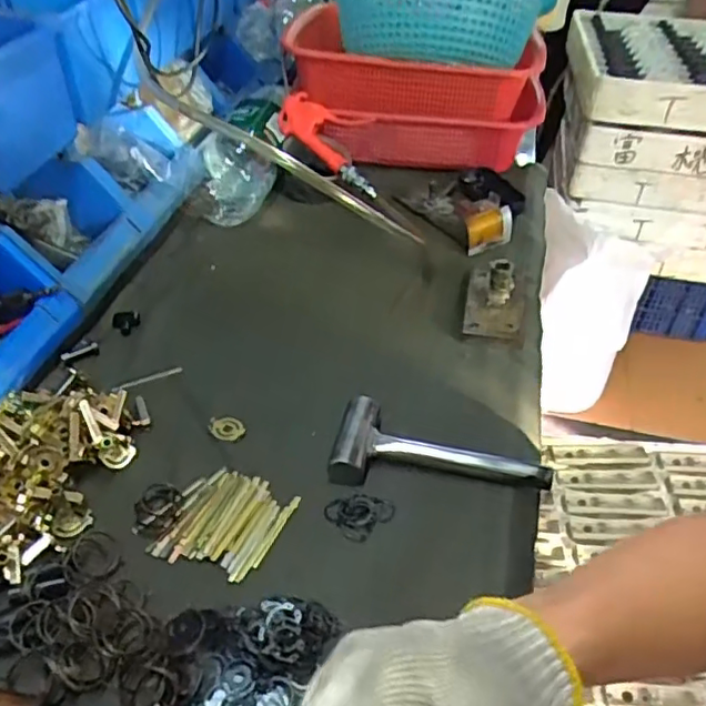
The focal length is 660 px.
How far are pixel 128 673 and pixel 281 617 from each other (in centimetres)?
10.2

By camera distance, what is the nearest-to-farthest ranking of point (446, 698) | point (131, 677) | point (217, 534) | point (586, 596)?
1. point (446, 698)
2. point (586, 596)
3. point (131, 677)
4. point (217, 534)

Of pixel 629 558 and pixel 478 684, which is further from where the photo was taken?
pixel 629 558

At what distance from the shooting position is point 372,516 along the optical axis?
0.513 m

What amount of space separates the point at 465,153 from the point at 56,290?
23.28 inches

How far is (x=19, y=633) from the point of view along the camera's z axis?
43.3cm

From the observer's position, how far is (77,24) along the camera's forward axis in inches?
26.00

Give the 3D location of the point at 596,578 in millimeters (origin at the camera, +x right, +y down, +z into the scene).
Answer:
(131, 122, 355)

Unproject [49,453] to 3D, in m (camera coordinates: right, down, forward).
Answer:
(-0.236, 0.078, 0.512)

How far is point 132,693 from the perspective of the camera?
41.4 cm

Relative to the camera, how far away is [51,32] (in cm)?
63.4

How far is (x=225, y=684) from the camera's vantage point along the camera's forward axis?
1.358 ft

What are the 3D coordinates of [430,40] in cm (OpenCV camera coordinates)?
(9.7, -39.2, 82.6)

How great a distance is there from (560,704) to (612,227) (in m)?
1.523

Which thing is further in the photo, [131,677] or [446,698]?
[131,677]

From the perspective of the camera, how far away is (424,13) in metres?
0.798

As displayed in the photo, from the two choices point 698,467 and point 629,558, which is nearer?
point 629,558

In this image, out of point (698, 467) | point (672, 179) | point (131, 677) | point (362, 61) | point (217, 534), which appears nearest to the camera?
point (131, 677)

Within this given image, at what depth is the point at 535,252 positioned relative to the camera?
0.803m

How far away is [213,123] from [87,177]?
0.670 ft

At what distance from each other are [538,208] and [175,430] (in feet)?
1.919

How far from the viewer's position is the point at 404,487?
0.534m

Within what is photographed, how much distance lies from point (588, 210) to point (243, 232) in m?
1.059
